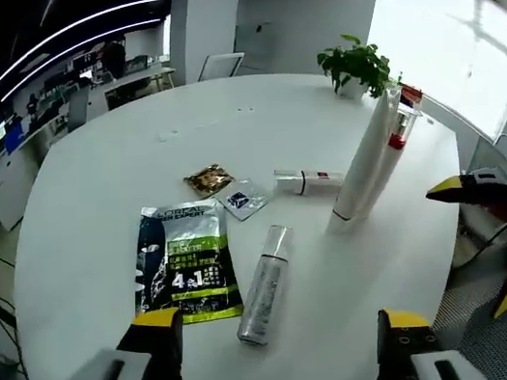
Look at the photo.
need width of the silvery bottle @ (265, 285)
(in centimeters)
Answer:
3.1 centimeters
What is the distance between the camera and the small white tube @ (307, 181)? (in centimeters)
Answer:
28.0 centimeters
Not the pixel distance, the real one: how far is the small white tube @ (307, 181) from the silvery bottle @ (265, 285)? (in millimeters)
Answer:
164 millimeters
